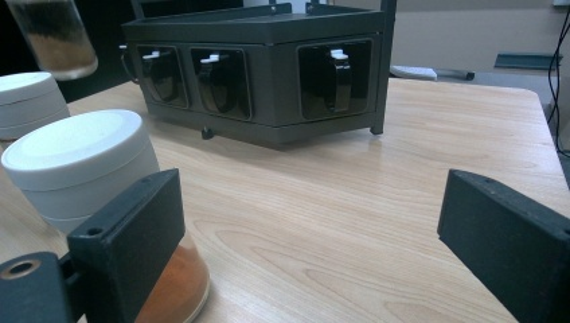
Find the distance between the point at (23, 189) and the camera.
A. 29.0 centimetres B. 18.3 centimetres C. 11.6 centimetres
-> C
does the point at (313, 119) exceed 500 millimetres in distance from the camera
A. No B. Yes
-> A
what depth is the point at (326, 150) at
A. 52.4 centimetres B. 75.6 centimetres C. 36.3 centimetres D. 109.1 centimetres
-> C
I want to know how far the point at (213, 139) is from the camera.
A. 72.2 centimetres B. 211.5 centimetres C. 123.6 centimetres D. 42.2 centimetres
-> D
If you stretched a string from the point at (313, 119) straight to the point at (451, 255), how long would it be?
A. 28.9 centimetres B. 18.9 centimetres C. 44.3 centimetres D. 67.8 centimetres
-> B
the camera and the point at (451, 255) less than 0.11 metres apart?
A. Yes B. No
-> B
